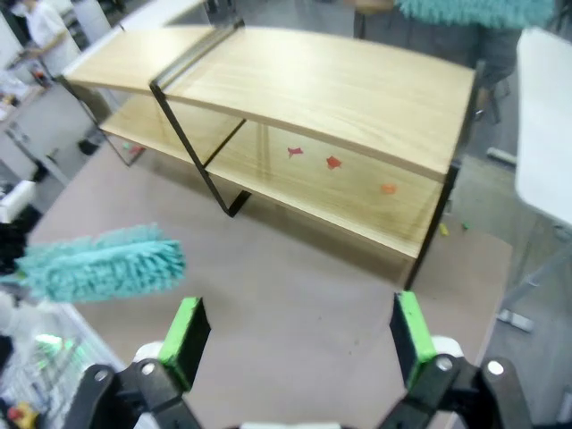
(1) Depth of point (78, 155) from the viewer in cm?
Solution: ~257cm
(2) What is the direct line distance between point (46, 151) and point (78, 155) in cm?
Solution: ~67cm
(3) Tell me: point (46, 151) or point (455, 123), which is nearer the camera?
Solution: point (455, 123)
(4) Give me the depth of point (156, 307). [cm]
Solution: ~62cm
